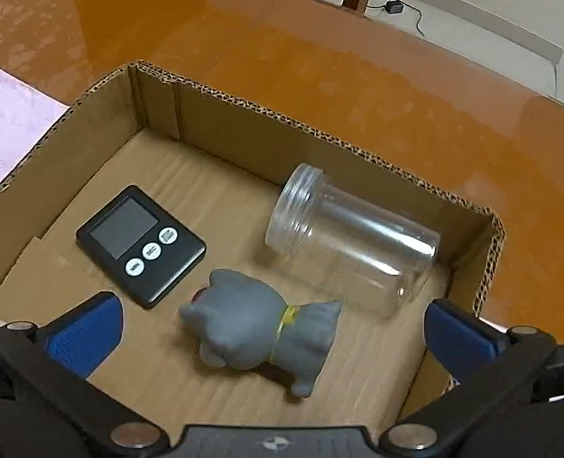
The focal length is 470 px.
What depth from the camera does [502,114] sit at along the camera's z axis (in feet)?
1.269

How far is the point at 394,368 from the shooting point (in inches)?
9.96

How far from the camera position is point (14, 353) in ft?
0.253

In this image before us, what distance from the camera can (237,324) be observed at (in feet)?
0.714

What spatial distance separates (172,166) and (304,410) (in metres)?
0.179

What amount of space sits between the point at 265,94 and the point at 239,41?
0.074 m

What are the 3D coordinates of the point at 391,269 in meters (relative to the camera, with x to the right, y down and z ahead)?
(0.059, 0.023, 0.252)

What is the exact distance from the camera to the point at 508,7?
1.648 metres

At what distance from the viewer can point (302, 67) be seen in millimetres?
392

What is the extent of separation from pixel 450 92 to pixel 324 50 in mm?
122

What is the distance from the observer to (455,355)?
0.373 feet

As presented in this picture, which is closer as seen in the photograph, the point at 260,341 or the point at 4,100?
the point at 260,341

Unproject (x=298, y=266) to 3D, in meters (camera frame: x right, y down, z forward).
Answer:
(0.010, 0.023, 0.282)

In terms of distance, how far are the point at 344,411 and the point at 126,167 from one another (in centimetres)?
20.8

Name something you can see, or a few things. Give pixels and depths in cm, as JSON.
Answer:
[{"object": "toy cat", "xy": [263, 322], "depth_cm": 22.1}, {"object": "timer", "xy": [140, 244], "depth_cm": 26.8}, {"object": "box", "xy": [309, 131], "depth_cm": 25.8}, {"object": "jar", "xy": [350, 240], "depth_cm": 25.1}]

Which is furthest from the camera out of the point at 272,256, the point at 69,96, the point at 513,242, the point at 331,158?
the point at 69,96

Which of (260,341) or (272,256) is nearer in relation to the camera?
(260,341)

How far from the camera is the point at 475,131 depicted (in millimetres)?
372
